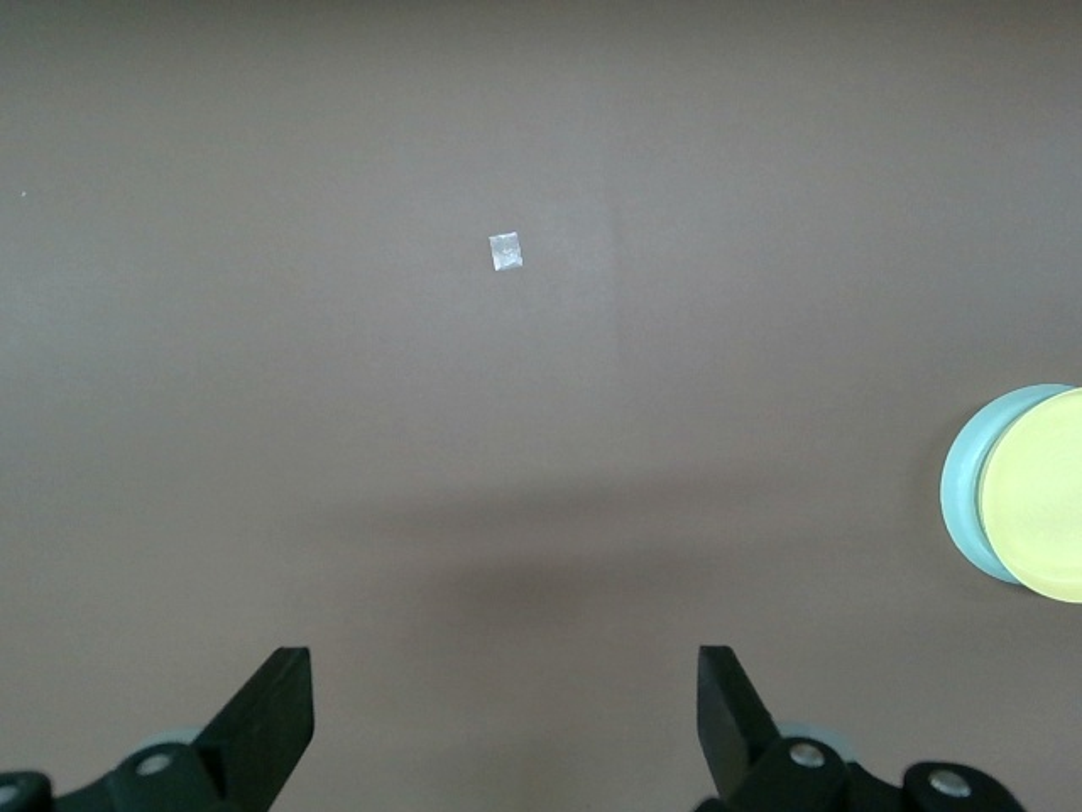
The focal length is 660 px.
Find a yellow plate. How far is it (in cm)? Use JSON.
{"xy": [1032, 482], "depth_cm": 53.5}
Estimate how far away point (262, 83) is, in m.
0.55
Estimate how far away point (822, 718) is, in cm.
61.1
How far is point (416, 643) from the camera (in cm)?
60.6
